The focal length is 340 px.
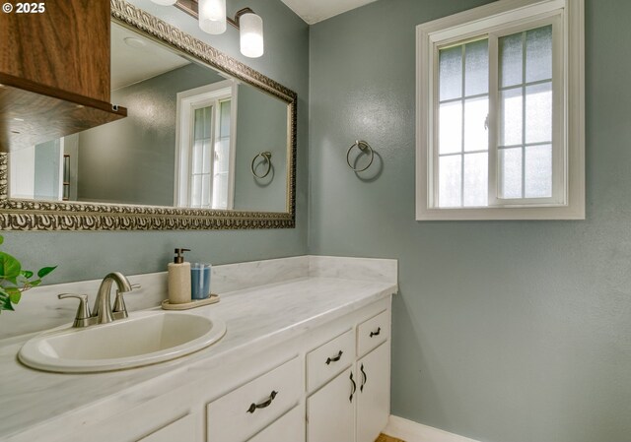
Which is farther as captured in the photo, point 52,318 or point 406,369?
point 406,369

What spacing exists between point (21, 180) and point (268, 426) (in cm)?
105

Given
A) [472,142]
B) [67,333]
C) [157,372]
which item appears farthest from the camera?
[472,142]

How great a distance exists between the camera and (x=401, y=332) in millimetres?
1961

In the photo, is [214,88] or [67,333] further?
[214,88]

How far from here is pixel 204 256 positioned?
5.15 ft

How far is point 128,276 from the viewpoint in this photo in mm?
1267

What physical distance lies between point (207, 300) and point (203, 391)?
580 millimetres

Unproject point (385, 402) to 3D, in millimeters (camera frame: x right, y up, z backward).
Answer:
(384, -1002, -1888)

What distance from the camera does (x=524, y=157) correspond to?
69.1 inches

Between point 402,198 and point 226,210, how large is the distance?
1.00 m

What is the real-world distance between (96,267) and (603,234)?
2056 mm

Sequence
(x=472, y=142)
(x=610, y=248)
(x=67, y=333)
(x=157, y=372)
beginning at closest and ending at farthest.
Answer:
(x=157, y=372) → (x=67, y=333) → (x=610, y=248) → (x=472, y=142)

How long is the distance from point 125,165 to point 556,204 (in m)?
1.91

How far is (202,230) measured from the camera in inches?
61.5

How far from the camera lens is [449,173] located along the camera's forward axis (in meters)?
1.95

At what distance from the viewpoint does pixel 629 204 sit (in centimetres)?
146

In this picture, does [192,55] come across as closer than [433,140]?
Yes

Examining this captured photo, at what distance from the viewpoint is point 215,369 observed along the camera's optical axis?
839 mm

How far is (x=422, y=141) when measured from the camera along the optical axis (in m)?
1.92

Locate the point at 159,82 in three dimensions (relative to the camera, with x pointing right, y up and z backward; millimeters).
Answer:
(-630, 561, -1378)

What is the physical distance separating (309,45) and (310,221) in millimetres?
1212

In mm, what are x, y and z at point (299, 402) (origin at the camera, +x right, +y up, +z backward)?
(-56, -625, -1177)
